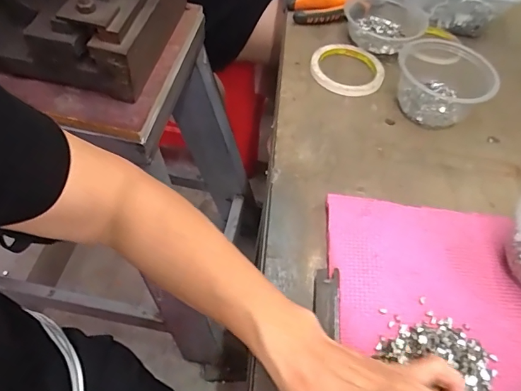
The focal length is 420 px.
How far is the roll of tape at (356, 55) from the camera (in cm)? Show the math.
Endpoints: (310, 70), (384, 70)
Actual span: about 10.0 cm
Apparent span = 384 - 310 = 74 px
Distance = focal length * actual span / apparent span = 420 * 10.0 / 74 = 56.8 cm
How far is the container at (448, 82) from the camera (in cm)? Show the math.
Endpoints: (398, 82), (500, 82)
Actual span: about 12.9 cm
Apparent span = 500 - 398 = 102 px
Distance = focal length * actual span / apparent span = 420 * 12.9 / 102 = 53.1 cm
